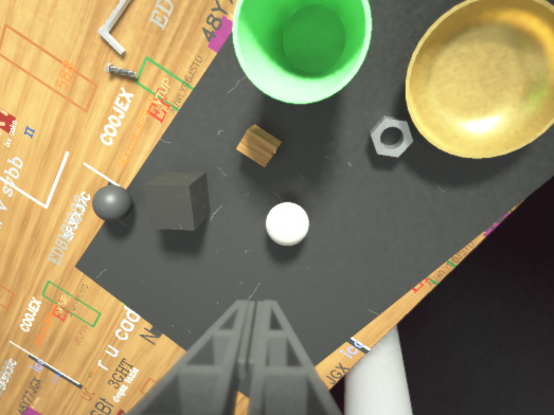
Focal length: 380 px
From the camera, how far is the cup near <302, 26>? Answer in a sentence.
Answer:
The camera sees the cup near <302, 26> at a depth of 32.3 cm.
Compared with the bolt near <120, 71>, is the bowl near <492, 74> closer to the camera?
Answer:
Yes.
Give an estimate of the distance between the nut near <399, 144> and the ball near <287, 223>. Answer in a sentence.
Answer:
The distance from the nut near <399, 144> to the ball near <287, 223> is 12.5 cm.
Pick the nearer of the spot at <401, 338> and the nut near <399, 144>. Answer in a sentence.
Answer:
Of the spot at <401, 338> and the nut near <399, 144>, nearest the camera position is the nut near <399, 144>.
distance from camera to the block near <258, 145>? Answer in a sentence.
Answer:
The distance from the camera to the block near <258, 145> comes out to 34.3 cm.
From the cup near <302, 26>, how far is the bowl near <492, 74>? Answer in a sentence.
Answer:
The 3D distance between the cup near <302, 26> and the bowl near <492, 74> comes to 16.5 cm.
Using depth, how far is the bolt near <120, 71> from the block near <258, 145>? Answer in a sentence.
Answer:
The 3D distance between the bolt near <120, 71> and the block near <258, 145> comes to 15.7 cm.
Which is nearer to us in this shot, the ball near <287, 223> or the spot at <268, 74>? Answer in a sentence.
Answer:
Between the ball near <287, 223> and the spot at <268, 74>, the one that comes first in depth is the spot at <268, 74>.
